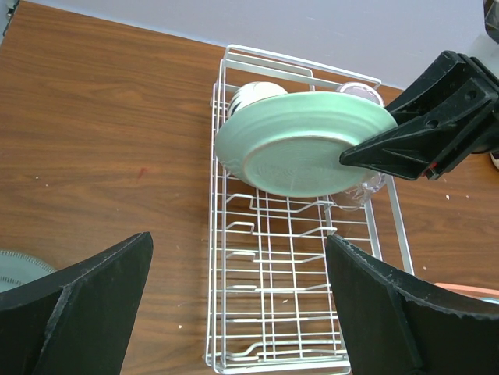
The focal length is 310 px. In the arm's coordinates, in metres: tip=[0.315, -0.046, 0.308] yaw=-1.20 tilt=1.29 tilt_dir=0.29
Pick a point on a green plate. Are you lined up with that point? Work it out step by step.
Green plate: at (281, 144)
Spot straight below the gripper: (185, 298)
Error right in the picture ≈ 0.061 m
Error up in the picture ≈ 0.117 m
Picture right, in the arm's axes = (cos(yaw), sin(yaw)) = (cos(-1.20), sin(-1.20)) = (0.362, -0.932)
Picture up, in the arm's axes = (-sin(yaw), cos(yaw)) = (0.932, 0.362)
Move = error right * picture right + error up * picture up = 0.061 * (0.362, -0.932) + 0.117 * (0.932, 0.362) = (0.131, -0.014) m
Goal = tip + move = (0.315, -0.046) + (0.131, -0.014) = (0.446, -0.060) m
Distance to move = sqrt(0.131^2 + (-0.014)^2) = 0.132 m
Lined up (within 0.02 m)? 0.132 >= 0.02, so no
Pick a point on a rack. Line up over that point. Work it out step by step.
Rack: at (273, 320)
Spot straight below the gripper: (185, 298)
Error right in the picture ≈ 0.122 m
Error up in the picture ≈ -0.027 m
Picture right, in the arm's axes = (cos(yaw), sin(yaw)) = (cos(-1.20), sin(-1.20)) = (0.362, -0.932)
Picture up, in the arm's axes = (-sin(yaw), cos(yaw)) = (0.932, 0.362)
Move = error right * picture right + error up * picture up = 0.122 * (0.362, -0.932) + (-0.027) * (0.932, 0.362) = (0.019, -0.123) m
Goal = tip + move = (0.315, -0.046) + (0.019, -0.123) = (0.334, -0.169) m
Distance to move = sqrt(0.019^2 + (-0.123)^2) = 0.124 m
Lined up to begin with (within 0.02 m)? 0.124 >= 0.02, so no
